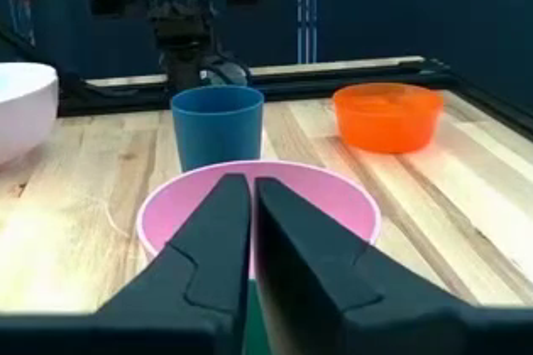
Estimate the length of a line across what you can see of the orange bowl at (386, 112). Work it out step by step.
Actual size ≈ 10.2 cm
Edge pixels: (337, 118), (437, 118)
Size in pixels = 437 − 337 = 100 px
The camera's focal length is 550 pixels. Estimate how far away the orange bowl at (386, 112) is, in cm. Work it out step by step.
Distance = focal length × actual size / size in pixels = 550 × 10.2 / 100 = 56.1 cm
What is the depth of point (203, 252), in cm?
7.3
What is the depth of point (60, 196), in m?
0.54
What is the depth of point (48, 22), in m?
1.67
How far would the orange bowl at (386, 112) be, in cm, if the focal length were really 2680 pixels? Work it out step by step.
Distance = focal length × actual size / size in pixels = 2680 × 10.2 / 100 = 273.4 cm
